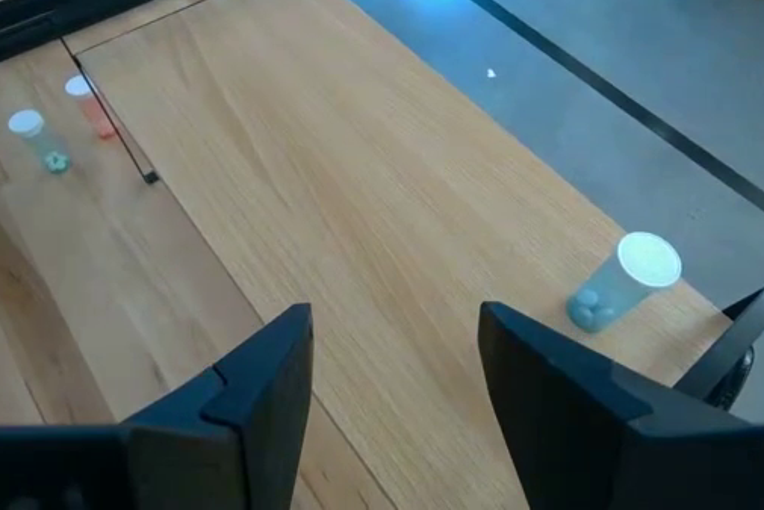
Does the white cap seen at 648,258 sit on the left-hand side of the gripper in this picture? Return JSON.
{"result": false}
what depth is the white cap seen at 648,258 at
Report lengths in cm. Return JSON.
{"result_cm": 20.5}
